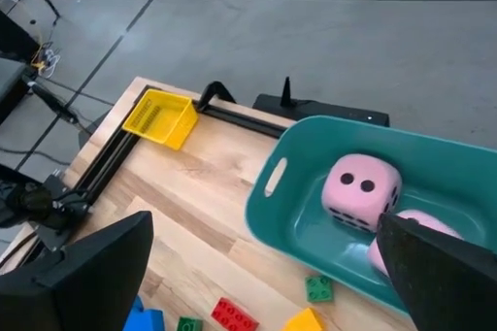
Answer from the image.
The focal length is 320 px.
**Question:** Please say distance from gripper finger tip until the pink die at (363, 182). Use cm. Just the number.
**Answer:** 32.3

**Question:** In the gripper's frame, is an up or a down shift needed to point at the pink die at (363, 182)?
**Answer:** down

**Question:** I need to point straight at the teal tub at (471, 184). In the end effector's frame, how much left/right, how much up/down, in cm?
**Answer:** right: 26.5 and down: 8.9

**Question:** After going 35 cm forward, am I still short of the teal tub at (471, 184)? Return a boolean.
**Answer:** false

